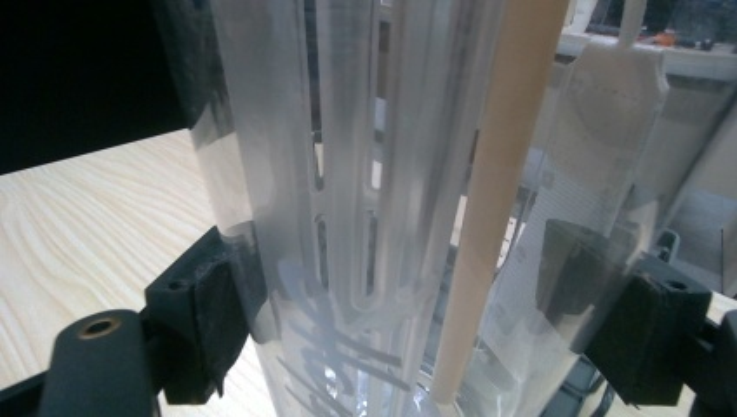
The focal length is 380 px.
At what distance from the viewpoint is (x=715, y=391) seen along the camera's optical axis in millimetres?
61

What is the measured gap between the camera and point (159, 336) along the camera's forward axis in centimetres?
6.4

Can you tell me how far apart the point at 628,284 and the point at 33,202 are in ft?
1.476

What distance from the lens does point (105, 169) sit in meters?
0.402

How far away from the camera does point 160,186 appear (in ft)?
1.259

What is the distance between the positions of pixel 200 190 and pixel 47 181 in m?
0.151

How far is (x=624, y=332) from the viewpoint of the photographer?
7.2 centimetres

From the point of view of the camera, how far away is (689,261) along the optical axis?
4.283 feet

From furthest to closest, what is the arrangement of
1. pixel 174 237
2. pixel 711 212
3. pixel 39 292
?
pixel 711 212
pixel 174 237
pixel 39 292

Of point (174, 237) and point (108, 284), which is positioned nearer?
point (108, 284)

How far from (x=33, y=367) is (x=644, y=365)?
0.290 metres

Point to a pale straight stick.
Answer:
[494,200]

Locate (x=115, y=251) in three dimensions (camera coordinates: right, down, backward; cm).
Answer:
(-20.2, 3.4, -30.1)

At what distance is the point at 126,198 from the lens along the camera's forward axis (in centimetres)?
36.2

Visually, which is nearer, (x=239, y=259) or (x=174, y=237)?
(x=239, y=259)

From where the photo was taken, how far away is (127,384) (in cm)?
4.8

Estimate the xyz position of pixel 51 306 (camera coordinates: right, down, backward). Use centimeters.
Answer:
(-21.2, 6.6, -25.1)
